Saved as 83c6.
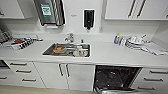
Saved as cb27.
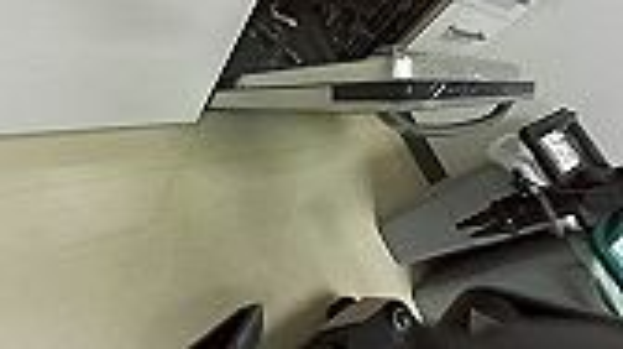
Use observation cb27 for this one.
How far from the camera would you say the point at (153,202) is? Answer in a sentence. Judging by eye, the point at (153,202) is 93.7 centimeters from the camera.
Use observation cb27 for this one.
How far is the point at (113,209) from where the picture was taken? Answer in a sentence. Seen from the camera, the point at (113,209) lies at a depth of 87.5 centimeters.
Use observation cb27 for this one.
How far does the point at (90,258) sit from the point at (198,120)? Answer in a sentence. Measured in 3D, the distance from the point at (198,120) to the point at (90,258) is 53.0 centimeters.
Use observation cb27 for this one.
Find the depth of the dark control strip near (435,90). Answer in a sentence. The depth of the dark control strip near (435,90) is 52.6 centimeters.
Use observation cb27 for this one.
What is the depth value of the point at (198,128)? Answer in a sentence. The point at (198,128) lies at roughly 112.6 centimeters from the camera.
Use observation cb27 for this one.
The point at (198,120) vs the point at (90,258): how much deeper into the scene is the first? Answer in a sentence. The camera's distance to the point at (198,120) is greater than its distance to the point at (90,258) by 33.6 centimeters.
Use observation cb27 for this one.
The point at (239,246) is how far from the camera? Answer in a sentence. Measured from the camera, the point at (239,246) is 100.7 centimeters away.
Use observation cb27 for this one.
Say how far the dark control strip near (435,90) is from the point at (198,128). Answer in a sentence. From the dark control strip near (435,90) to the point at (198,128) it is 83.0 centimeters.
